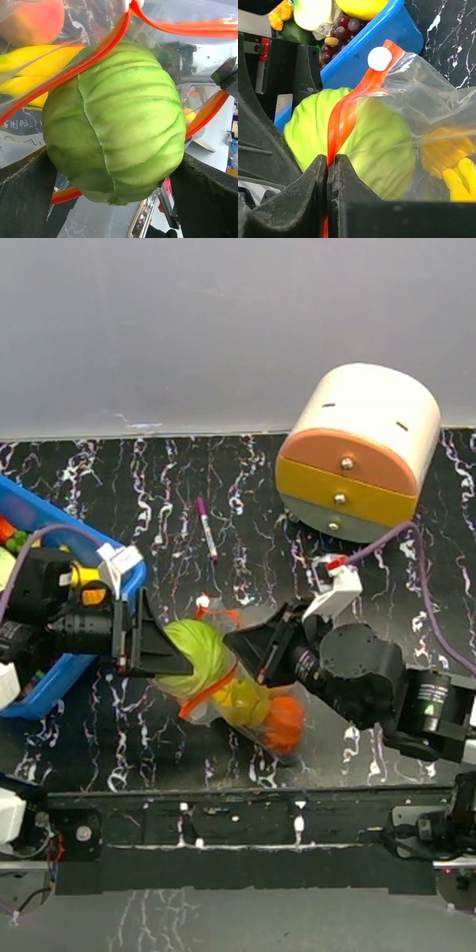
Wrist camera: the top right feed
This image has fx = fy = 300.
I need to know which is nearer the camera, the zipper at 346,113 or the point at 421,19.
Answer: the zipper at 346,113
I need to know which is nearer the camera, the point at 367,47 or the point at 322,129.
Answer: the point at 322,129
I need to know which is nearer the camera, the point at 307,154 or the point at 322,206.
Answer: the point at 322,206
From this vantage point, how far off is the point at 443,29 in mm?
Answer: 434 mm
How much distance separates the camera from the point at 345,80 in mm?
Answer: 402 mm
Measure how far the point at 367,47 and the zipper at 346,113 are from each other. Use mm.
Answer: 235 mm
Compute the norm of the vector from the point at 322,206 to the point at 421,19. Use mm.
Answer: 418 mm
